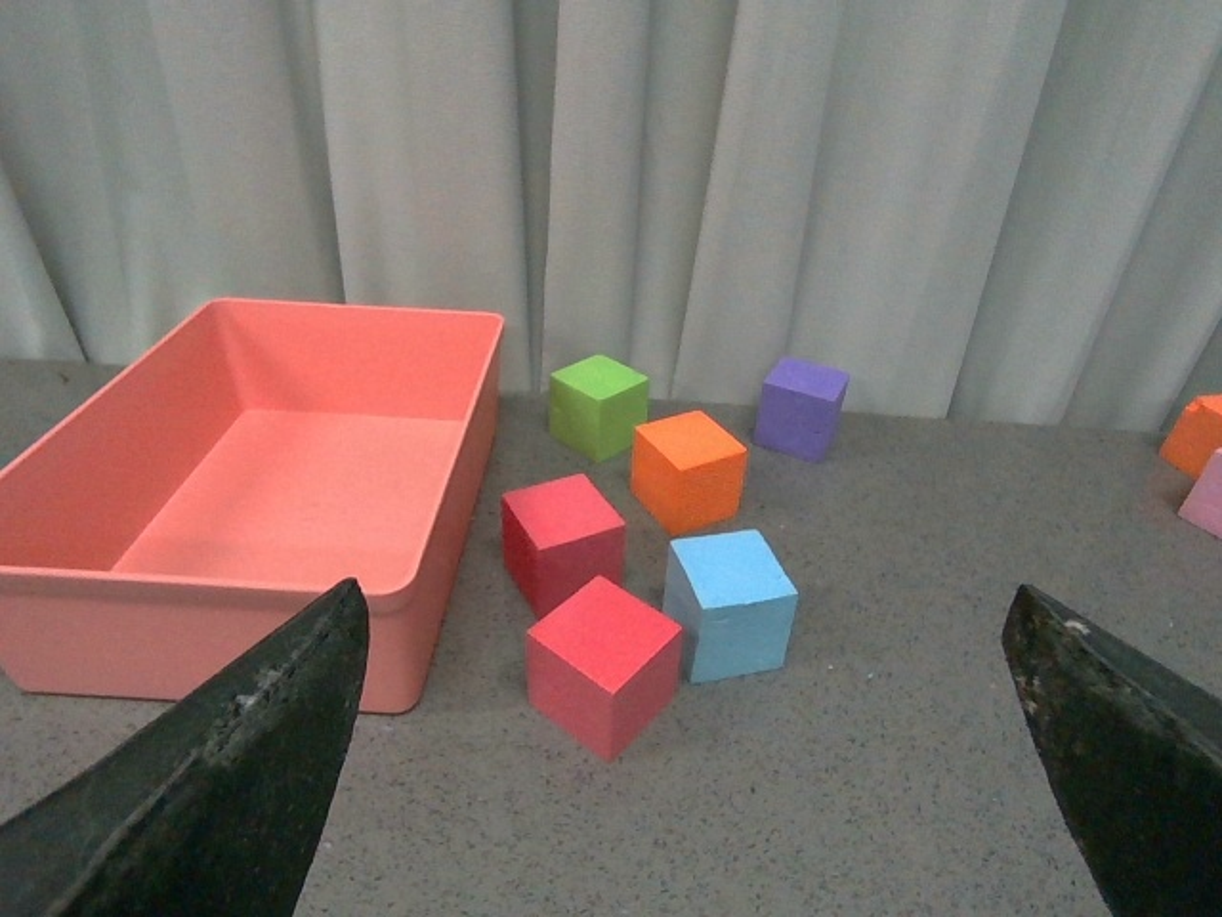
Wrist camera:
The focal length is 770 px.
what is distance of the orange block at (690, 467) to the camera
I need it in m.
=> Around 0.530 m.
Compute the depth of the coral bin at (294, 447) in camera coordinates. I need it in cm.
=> I'd say 62.3 cm.
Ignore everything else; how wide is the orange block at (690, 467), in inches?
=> Approximately 3.5 in.
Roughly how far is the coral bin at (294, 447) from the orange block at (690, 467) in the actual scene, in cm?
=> roughly 32.8 cm
